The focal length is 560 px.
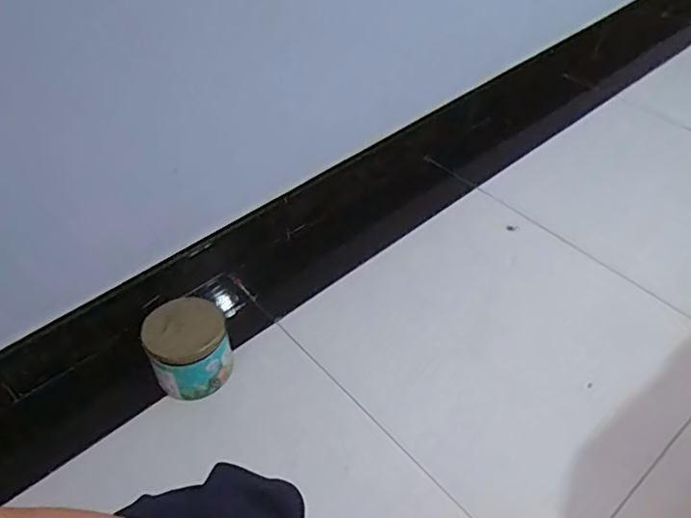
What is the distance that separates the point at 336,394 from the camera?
3.125 ft

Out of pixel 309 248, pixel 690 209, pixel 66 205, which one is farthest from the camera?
pixel 690 209

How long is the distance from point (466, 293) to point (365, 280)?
200 mm

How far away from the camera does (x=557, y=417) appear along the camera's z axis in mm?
952

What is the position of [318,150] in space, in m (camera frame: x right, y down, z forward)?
(-0.055, -0.216, 1.122)

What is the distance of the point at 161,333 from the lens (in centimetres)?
89.5

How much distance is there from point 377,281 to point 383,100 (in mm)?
403

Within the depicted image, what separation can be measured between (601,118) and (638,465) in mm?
979

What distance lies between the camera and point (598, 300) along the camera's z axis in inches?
44.42

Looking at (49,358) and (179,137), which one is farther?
(49,358)

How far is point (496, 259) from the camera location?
1198mm

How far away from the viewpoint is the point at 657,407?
959 mm

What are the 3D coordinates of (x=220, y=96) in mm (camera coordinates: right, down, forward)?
(-191, -249, 851)

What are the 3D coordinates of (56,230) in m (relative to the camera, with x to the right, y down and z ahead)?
(-0.401, -0.040, 0.756)

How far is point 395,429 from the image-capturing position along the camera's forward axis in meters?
0.92

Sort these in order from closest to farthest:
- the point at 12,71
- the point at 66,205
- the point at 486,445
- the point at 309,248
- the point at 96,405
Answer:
the point at 12,71 → the point at 66,205 → the point at 486,445 → the point at 96,405 → the point at 309,248

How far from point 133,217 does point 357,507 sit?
21.88 inches

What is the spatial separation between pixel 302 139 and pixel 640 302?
0.71 metres

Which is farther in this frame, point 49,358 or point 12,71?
point 49,358

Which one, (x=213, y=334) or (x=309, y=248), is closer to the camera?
(x=213, y=334)

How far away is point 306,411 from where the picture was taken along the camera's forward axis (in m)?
0.93

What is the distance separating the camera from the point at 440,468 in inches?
34.56

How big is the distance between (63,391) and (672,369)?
1059mm
